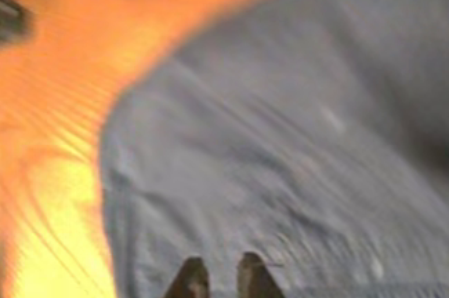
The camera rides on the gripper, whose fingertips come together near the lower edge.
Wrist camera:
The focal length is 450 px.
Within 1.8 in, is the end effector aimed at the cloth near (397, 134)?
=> nope
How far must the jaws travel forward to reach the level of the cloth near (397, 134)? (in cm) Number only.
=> 9.5
